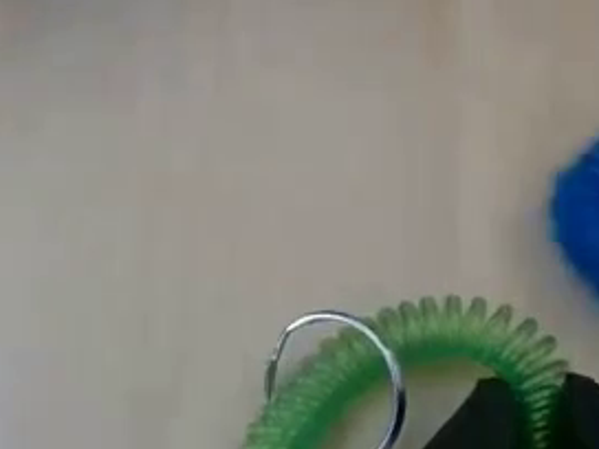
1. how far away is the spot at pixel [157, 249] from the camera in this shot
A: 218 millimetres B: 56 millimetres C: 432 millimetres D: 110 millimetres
D
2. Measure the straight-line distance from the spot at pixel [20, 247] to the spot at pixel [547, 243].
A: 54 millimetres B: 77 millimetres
B
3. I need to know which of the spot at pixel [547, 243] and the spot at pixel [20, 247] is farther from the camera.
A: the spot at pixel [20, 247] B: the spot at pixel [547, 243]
A
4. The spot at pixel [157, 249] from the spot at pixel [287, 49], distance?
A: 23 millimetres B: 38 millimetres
B
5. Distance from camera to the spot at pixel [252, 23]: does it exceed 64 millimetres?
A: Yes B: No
A
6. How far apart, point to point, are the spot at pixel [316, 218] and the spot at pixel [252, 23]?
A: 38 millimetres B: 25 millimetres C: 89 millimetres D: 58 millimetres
A
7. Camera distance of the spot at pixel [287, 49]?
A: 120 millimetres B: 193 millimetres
A
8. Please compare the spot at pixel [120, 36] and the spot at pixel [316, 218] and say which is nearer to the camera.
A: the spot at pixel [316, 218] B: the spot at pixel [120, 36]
A
